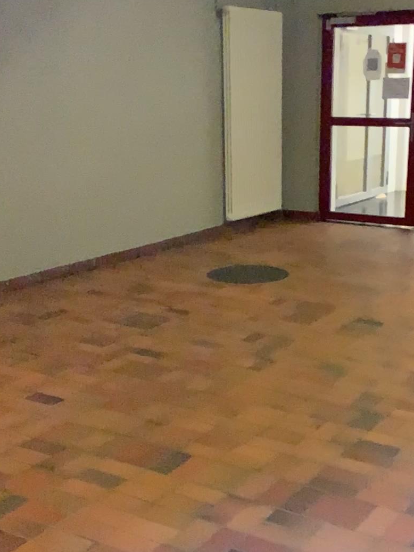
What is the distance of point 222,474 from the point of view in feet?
10.9

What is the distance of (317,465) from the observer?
11.1 feet

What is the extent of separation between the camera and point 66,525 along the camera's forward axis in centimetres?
296

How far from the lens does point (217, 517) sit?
2.99 m

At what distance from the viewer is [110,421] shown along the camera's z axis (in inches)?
152
